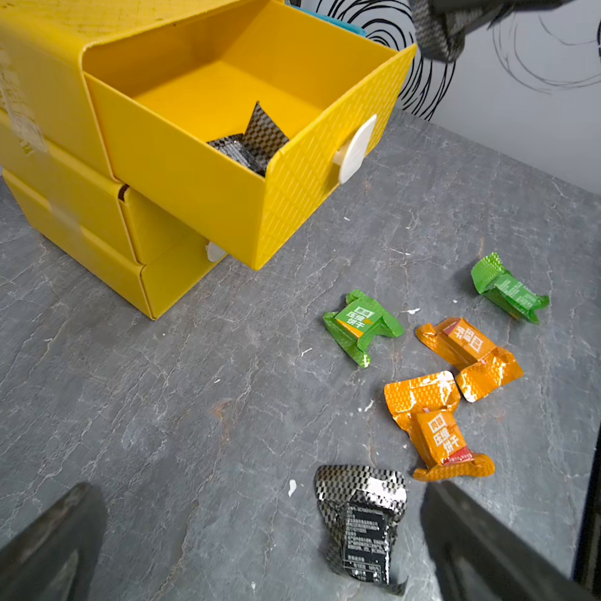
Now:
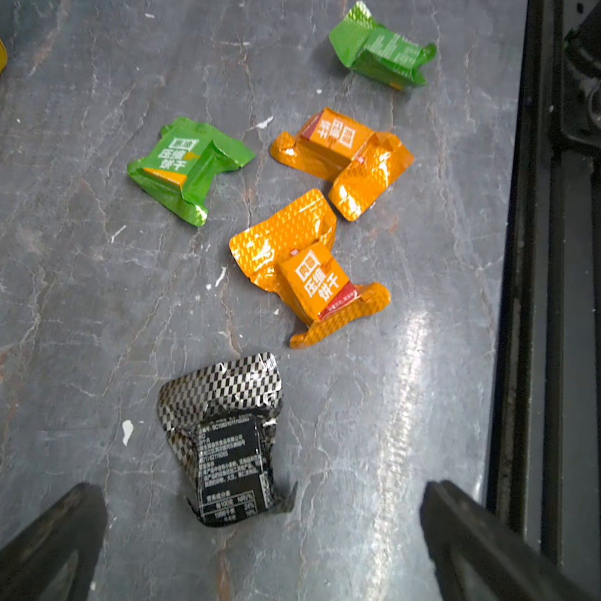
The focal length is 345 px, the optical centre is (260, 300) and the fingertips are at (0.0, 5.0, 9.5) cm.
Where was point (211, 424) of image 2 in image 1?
[356, 506]
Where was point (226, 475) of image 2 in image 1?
[363, 546]
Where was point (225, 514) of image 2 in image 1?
[358, 573]
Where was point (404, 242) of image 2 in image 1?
[508, 432]
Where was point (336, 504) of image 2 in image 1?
out of view
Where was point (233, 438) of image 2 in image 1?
[370, 522]
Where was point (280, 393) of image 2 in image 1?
[404, 506]
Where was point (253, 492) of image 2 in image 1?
[380, 566]
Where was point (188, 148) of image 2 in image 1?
[366, 316]
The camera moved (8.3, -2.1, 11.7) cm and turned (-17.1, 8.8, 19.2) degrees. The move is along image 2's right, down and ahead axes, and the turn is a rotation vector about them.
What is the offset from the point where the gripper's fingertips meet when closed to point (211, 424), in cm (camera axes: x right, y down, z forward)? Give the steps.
In image 1: (356, 506)
Lens distortion: small
Without the rotation = (356, 506) rotated by (17.1, -8.8, -19.2) degrees = (332, 354)
Shift in x = 332 - 211 = 121 px
Pixels from centre = 332 - 260 = 72 px
Depth = (focal length * move right - pixels from centre * move ahead) / shift = (345 * 8.3 - 72 * 11.7) / 121 = (2863.5 - 842.4) / 121 = 2021.1 / 121 = 16.7 cm
Right of the camera: about -2.4 cm
Down from the camera: about 5.6 cm
Offset = (right, down, depth) - fingertips = (-2.4, 5.6, 16.7) - (0.0, 5.0, 9.5) = (-2.4, 0.6, 7.2) cm
Between the fingers? no
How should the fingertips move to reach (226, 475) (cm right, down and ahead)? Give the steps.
In image 1: (363, 546)
Lens distortion: small
Without the rotation = (363, 546) rotated by (17.1, -8.8, -19.2) degrees = (345, 380)
Shift in x = 345 - 226 = 119 px
Pixels from centre = 345 - 260 = 85 px
Depth = (focal length * move right - pixels from centre * move ahead) / shift = (345 * 8.3 - 85 * 11.7) / 119 = (2863.5 - 994.5) / 119 = 1869 / 119 = 15.7 cm
Right of the camera: about -1.5 cm
Down from the camera: about 7.4 cm
Offset = (right, down, depth) - fingertips = (-1.5, 7.4, 15.7) - (0.0, 5.0, 9.5) = (-1.5, 2.4, 6.2) cm
Between the fingers? no
